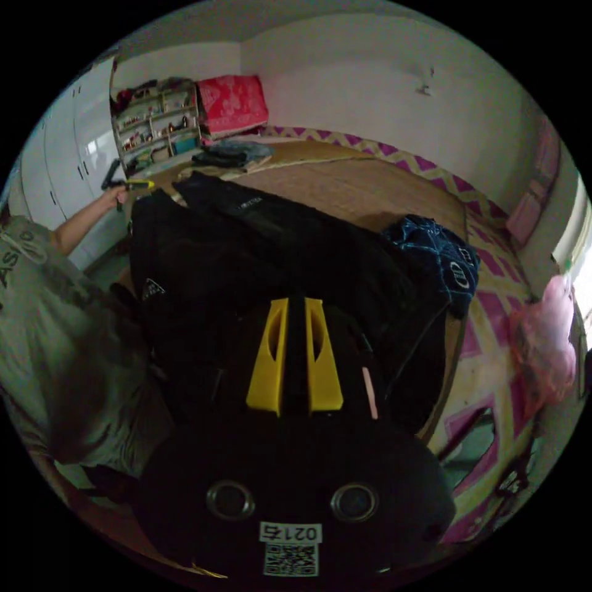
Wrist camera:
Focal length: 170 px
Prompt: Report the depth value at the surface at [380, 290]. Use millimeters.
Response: I'd say 297 millimeters.

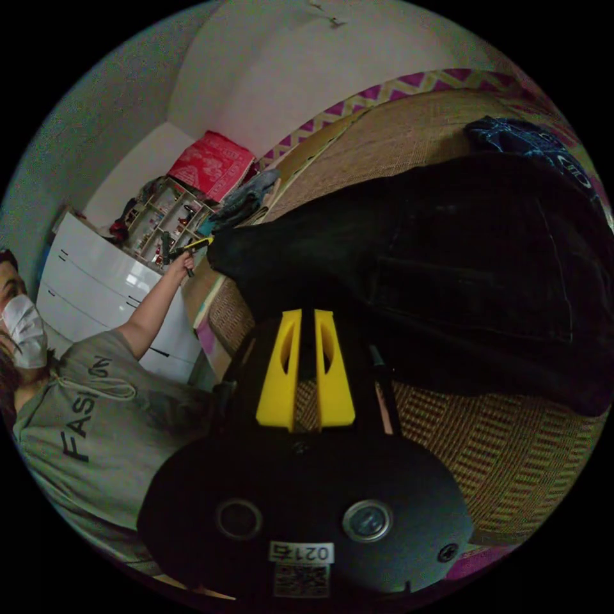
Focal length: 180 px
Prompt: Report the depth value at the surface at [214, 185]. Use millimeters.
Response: I'd say 2076 millimeters.

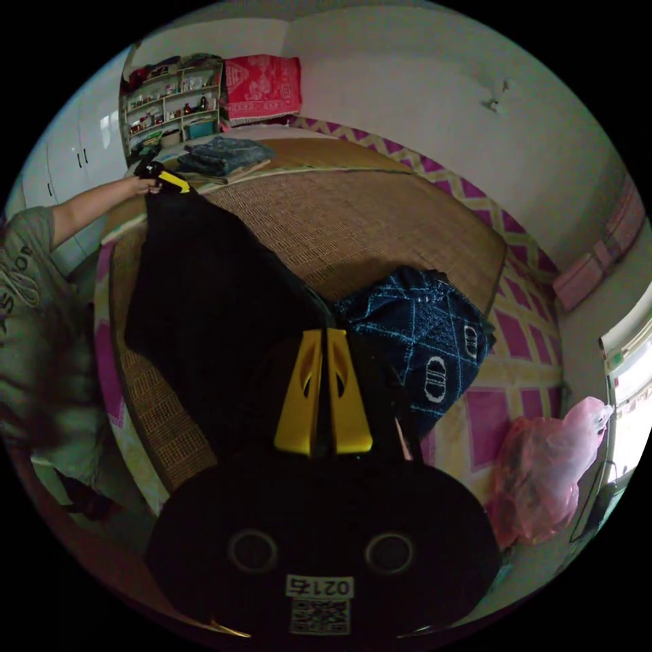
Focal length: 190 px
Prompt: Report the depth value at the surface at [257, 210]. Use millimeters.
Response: I'd say 541 millimeters.

